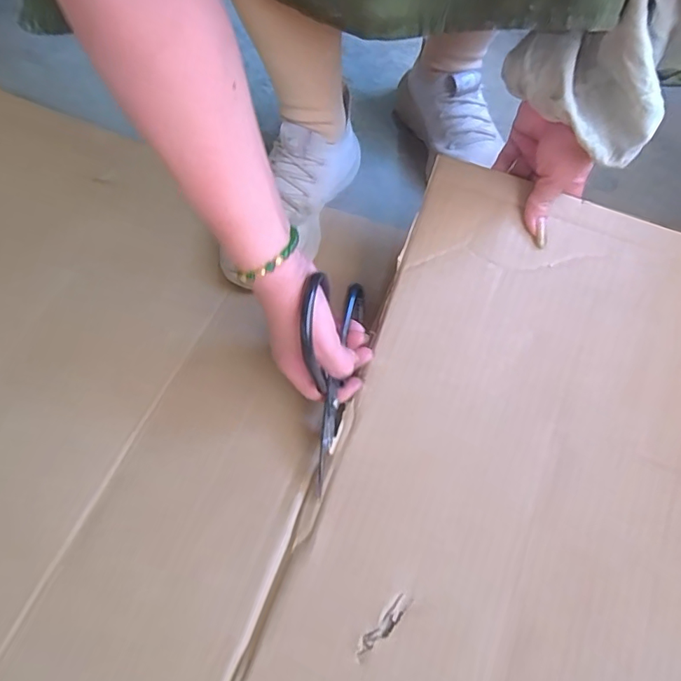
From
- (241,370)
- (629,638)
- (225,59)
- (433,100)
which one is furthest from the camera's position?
(433,100)

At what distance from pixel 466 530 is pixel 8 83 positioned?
0.86m

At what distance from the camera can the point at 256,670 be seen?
348 millimetres

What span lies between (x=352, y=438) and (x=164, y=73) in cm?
29.3

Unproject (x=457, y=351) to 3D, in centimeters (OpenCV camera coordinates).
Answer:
(10.3, 1.0, 42.7)

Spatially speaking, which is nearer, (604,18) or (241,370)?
(604,18)

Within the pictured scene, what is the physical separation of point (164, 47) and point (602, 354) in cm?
39.0

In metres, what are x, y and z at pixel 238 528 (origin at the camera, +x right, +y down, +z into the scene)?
(-0.083, 0.153, 0.394)

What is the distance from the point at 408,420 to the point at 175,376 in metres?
0.23

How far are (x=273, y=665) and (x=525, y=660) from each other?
0.600 ft

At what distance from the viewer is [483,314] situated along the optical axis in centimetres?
43.1

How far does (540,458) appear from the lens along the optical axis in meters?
0.40

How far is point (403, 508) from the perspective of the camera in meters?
0.40

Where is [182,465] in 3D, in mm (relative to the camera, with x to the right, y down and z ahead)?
(-138, 110, 425)

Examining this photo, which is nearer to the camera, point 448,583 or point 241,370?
point 448,583

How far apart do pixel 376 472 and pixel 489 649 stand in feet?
0.49

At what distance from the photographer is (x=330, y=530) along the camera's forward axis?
1.272 feet

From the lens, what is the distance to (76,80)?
2.389 ft

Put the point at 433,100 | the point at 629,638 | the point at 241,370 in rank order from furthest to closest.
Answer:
the point at 433,100, the point at 241,370, the point at 629,638

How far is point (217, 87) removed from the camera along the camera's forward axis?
0.27m

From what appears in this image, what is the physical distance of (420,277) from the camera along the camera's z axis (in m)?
0.44

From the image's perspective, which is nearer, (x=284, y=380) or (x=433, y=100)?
(x=284, y=380)

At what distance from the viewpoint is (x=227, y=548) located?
386 millimetres
